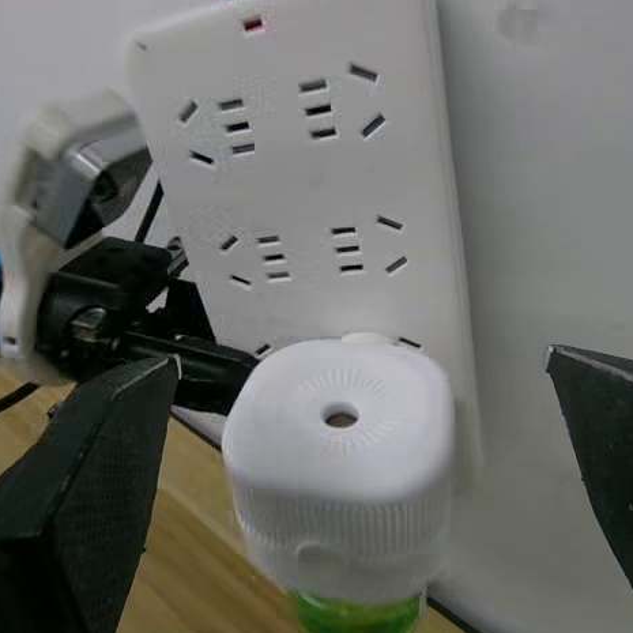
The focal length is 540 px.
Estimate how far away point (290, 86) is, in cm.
13.1
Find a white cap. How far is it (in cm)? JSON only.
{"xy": [339, 429], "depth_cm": 12.1}
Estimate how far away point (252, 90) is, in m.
0.133
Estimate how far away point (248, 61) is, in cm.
13.0
